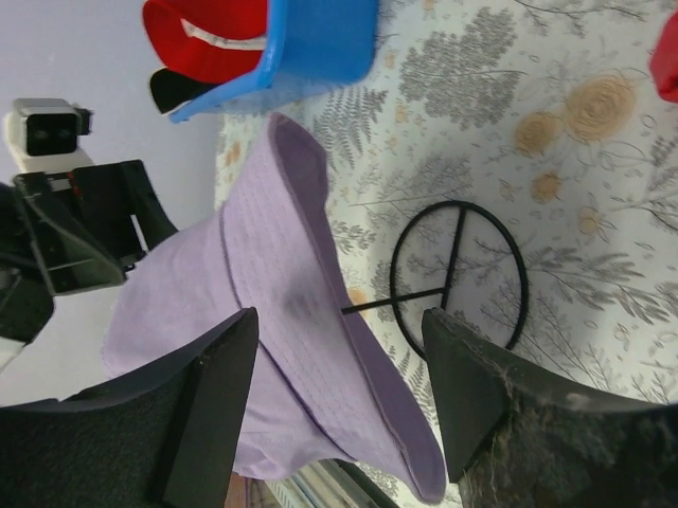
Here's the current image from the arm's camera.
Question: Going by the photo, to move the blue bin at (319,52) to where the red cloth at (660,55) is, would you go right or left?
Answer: right

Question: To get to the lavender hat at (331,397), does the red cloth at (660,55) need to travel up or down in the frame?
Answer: down

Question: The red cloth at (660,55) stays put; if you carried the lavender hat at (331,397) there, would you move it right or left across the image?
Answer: right

